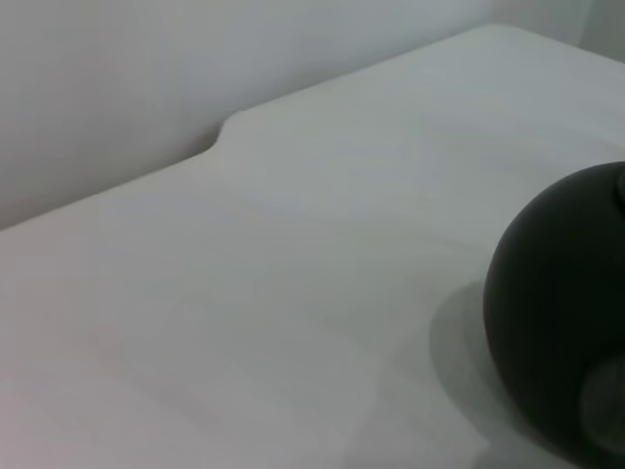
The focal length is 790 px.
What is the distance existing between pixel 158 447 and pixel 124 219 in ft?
0.47

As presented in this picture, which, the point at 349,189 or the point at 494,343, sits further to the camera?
the point at 349,189

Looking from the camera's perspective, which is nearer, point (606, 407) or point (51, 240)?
point (606, 407)

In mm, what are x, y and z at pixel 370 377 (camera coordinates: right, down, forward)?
(22, 55, 302)

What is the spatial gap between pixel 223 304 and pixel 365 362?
6.5 cm

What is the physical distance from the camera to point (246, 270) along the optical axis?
353 mm

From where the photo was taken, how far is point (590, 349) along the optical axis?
0.23 metres

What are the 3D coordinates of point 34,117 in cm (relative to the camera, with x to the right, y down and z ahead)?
(-12.9, -5.4, 37.9)

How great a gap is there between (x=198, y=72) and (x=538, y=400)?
28.0 centimetres

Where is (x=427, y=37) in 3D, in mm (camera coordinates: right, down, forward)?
(93, -159, 643)

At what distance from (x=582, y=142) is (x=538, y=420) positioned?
311 millimetres

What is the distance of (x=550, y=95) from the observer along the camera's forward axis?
60.0cm

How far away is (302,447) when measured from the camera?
26.8 cm

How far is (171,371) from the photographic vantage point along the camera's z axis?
0.955 ft

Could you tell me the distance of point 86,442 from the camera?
0.26m

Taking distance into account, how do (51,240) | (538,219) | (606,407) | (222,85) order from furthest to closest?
(222,85) > (51,240) > (538,219) > (606,407)

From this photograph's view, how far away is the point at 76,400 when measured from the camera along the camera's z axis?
0.27 m

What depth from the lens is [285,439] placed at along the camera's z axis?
0.27m

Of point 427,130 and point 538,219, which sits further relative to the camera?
point 427,130

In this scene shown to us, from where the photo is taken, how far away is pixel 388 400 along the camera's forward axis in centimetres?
29.3

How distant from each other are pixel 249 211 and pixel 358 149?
0.349 feet

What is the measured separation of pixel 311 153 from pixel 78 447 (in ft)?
0.81

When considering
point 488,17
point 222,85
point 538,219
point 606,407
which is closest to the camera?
point 606,407
